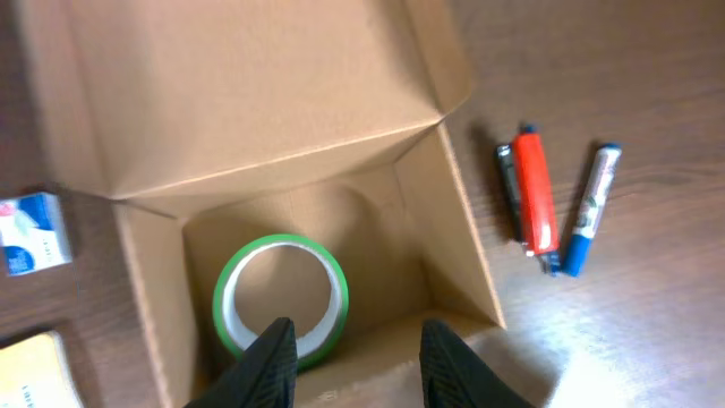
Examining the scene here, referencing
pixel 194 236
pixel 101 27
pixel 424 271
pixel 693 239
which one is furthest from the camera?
pixel 693 239

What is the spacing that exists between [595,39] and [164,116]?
1.377 ft

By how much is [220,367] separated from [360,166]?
0.619ft

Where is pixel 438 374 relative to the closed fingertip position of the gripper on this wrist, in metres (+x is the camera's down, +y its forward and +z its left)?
(0.002, -0.019, -0.017)

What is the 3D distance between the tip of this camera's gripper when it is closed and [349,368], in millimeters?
147

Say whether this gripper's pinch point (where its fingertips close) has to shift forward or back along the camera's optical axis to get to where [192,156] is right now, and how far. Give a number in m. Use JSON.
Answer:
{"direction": "forward", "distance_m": 0.103}

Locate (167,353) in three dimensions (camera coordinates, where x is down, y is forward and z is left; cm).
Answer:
(7.9, 19.4, 10.5)

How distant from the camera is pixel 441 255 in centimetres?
27.9

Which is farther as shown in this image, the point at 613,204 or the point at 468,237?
the point at 613,204

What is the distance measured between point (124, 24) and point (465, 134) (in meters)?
0.270

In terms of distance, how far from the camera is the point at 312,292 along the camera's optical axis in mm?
293

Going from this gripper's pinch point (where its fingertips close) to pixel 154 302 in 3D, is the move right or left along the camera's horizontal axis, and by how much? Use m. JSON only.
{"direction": "left", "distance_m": 0.110}

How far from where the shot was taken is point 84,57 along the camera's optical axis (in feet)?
0.630

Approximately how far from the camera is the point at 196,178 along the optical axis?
0.196 metres

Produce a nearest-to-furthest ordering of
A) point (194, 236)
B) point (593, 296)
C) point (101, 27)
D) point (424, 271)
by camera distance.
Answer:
point (101, 27), point (194, 236), point (424, 271), point (593, 296)

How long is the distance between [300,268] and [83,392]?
0.176 m

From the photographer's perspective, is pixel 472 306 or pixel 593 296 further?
pixel 593 296

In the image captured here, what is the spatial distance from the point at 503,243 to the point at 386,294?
12.0 cm

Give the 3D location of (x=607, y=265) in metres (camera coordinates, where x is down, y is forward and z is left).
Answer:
(0.059, 0.355, -0.238)

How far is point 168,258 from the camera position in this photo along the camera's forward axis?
0.238 m

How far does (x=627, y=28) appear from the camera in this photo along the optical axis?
39.5 centimetres

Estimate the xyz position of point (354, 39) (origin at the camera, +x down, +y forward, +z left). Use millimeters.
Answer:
(-103, 227, 6)

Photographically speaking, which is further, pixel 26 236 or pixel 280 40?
pixel 26 236

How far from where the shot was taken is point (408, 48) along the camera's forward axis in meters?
0.233

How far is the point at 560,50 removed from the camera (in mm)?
375

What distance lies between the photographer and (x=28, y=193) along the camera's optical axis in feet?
0.888

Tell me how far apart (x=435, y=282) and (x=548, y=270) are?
0.121 m
